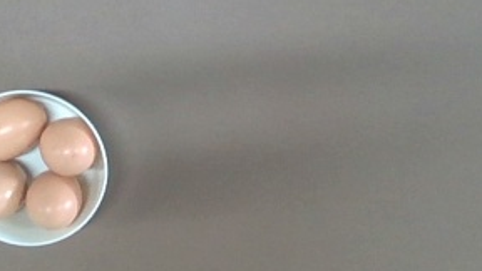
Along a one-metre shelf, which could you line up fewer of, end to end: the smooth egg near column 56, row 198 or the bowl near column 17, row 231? the bowl
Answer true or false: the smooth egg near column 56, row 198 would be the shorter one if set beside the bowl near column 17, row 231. true
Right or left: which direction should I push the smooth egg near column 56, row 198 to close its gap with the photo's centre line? right
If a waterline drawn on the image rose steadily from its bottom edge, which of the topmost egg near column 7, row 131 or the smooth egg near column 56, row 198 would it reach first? the smooth egg
